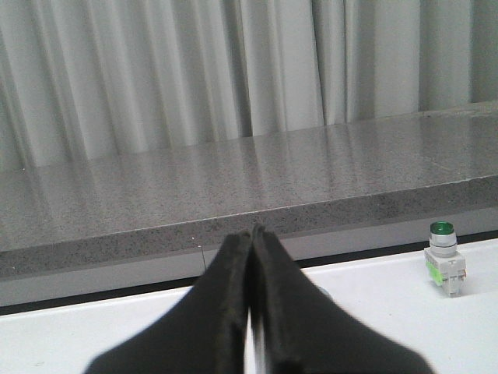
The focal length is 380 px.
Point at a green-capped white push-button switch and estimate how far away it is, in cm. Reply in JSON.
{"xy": [444, 258], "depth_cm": 43.2}
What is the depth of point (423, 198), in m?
0.528
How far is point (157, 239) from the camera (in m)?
0.528
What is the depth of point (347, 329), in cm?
6.8
